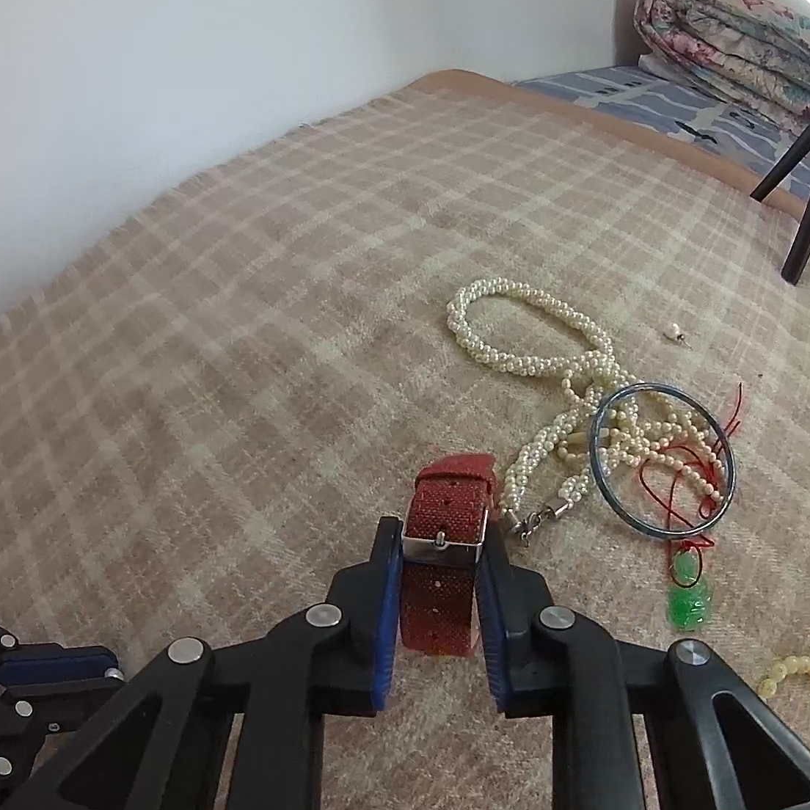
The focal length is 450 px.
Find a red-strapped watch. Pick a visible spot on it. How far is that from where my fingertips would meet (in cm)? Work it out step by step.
Where the fingertips would meet: pixel (434, 535), depth ~ 12.9 cm
Red-strapped watch: pixel (453, 480), depth ~ 11.7 cm
Ahead = object depth - fingertip depth = 11.7 - 12.9 = -1.2 cm
Right of the fingertips ~ 0.5 cm
Down from the fingertips ~ -1.8 cm
Straight-line distance = sqrt(ahead**2 + right**2 + down**2) = sqrt((-1.2)**2 + 0.5**2 + (-1.8)**2) = 2.2 cm
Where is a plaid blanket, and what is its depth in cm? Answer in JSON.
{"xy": [206, 340], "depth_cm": 22.5}
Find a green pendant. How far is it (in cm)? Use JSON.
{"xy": [687, 597], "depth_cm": 13.5}
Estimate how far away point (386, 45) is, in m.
0.417
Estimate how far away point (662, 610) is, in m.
0.136
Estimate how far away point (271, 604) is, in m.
0.147
